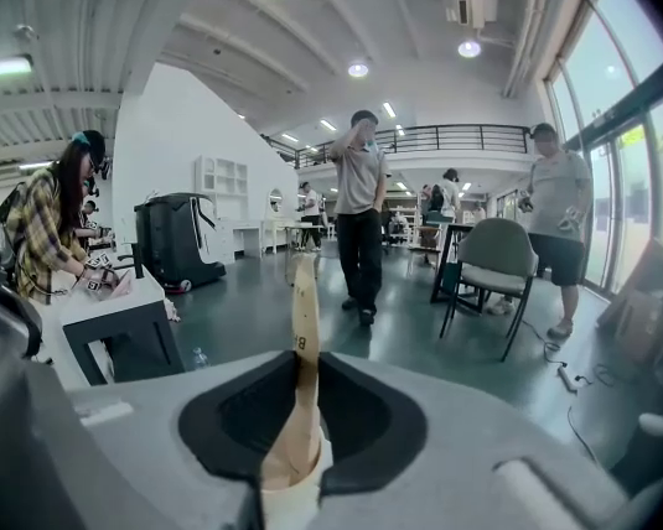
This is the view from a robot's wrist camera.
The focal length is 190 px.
Q: Between the spot at pixel column 264, row 229 and the spot at pixel column 309, row 104, which is nearer the lens?
A: The spot at pixel column 264, row 229
Q: Between the spot at pixel column 358, row 95 and the spot at pixel column 151, row 318, which is nearer the lens?
A: The spot at pixel column 151, row 318
Q: Between the spot at pixel column 278, row 192 and the spot at pixel column 471, row 334, which is nearer the lens?
A: The spot at pixel column 471, row 334
Q: Please tell me the depth of the spot at pixel column 269, row 167 as seen from the camera. A rough figure will do. Spell it out.
A: Four hundred three centimetres
